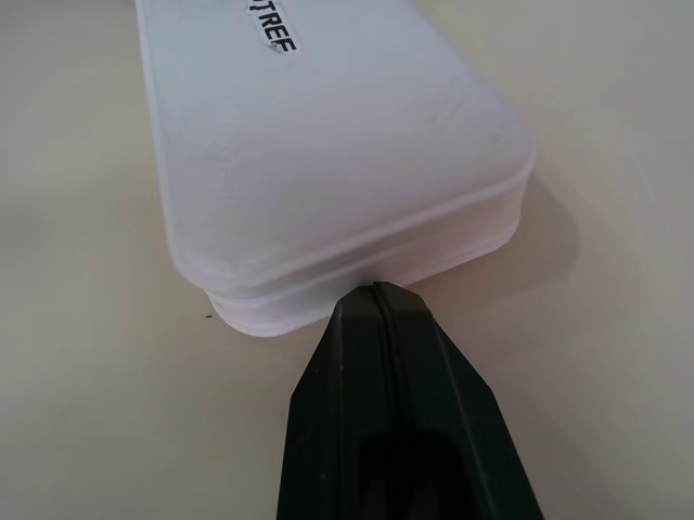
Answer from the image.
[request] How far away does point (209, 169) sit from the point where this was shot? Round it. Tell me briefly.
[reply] Around 9 cm.
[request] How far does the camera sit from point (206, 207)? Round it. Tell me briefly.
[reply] Roughly 9 cm.
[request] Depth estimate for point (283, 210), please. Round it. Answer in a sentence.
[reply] Point (283, 210) sits about 8 cm away.
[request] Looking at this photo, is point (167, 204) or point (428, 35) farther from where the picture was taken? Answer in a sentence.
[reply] Point (428, 35) is further.
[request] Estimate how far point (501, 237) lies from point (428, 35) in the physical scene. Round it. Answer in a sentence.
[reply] It's about 6 cm.
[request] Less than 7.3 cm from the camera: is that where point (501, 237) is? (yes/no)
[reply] No
